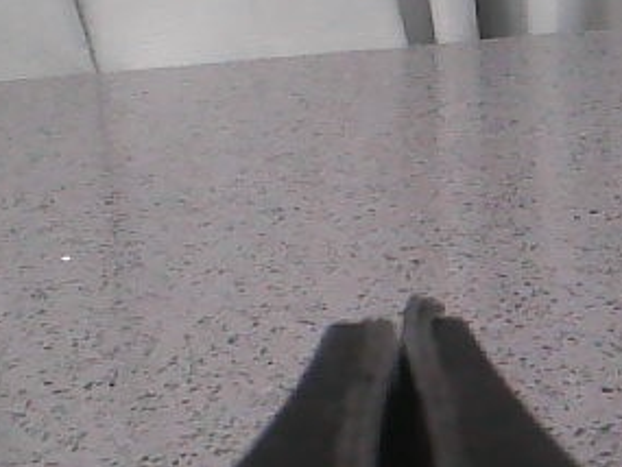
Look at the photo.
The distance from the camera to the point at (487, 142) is 47 centimeters.
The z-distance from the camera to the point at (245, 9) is 64 centimeters.
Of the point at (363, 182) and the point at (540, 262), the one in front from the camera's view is the point at (540, 262).
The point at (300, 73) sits 62 centimeters from the camera.
